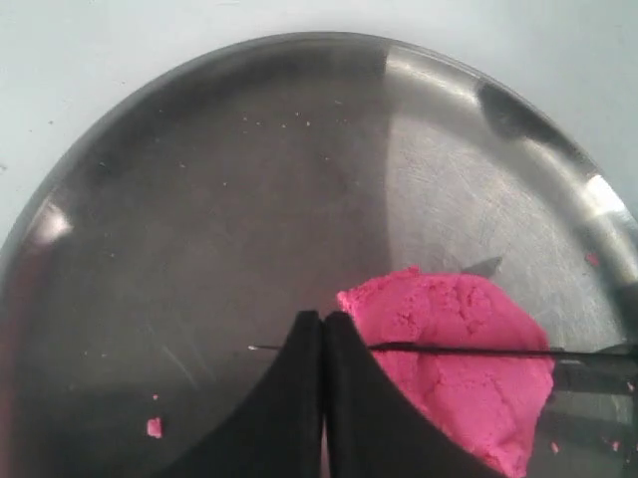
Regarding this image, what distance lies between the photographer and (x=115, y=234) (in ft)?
0.50

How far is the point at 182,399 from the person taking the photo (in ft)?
0.47

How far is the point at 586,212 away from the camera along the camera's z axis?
0.728ft

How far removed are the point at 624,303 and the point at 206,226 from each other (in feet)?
0.59

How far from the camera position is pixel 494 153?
0.720 feet

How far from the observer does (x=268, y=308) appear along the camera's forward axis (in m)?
0.16

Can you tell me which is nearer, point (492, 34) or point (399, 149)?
point (399, 149)

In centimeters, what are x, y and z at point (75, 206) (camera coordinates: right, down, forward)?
(-7.2, -0.3, 14.6)

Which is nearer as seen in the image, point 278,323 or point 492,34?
point 278,323

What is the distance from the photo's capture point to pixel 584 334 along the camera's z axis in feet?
0.68

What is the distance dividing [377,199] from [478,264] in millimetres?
49

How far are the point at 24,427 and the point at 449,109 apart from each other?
190 mm

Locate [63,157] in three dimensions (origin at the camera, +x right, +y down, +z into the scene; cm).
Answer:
(-7.7, -1.8, 15.0)

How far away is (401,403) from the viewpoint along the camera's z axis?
0.255 feet

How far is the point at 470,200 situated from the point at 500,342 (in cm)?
7.0

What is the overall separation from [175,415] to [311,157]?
10.1 cm

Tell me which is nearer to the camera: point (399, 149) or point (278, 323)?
point (278, 323)

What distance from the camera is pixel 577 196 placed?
223 millimetres

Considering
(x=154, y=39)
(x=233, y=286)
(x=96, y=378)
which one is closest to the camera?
(x=96, y=378)

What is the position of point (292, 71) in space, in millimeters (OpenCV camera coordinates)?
(-10, -57, 193)

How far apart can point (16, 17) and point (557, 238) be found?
0.23 metres

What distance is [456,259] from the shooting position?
0.19 m

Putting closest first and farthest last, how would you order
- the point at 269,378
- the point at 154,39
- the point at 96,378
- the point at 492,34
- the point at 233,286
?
the point at 269,378 → the point at 96,378 → the point at 233,286 → the point at 154,39 → the point at 492,34
